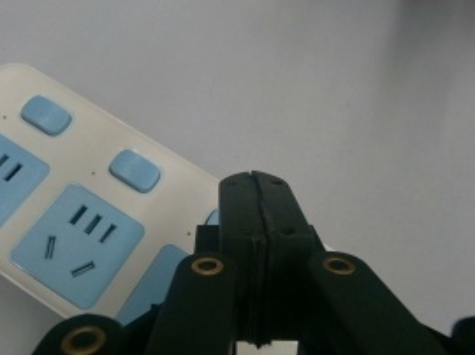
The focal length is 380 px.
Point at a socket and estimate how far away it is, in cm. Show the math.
Location: (76, 246)
Edge pixels: (47, 285), (107, 203)
Span in pixels = √((107 - 47)² + (285 - 203)²) = 102 px
Actual span ≈ 3.4 cm
Depth = focal length · actual span / span in pixels = 380 · 3.4 / 102 = 12.7 cm
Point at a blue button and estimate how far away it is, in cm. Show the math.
Location: (43, 113)
Edge pixels: (25, 103), (66, 128)
Span in pixels = √((66 - 25)² + (128 - 103)²) = 48 px
Actual span ≈ 1.9 cm
Depth = focal length · actual span / span in pixels = 380 · 1.9 / 48 = 15.0 cm
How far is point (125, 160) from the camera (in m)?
0.147
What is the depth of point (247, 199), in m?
0.091
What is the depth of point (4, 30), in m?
0.201
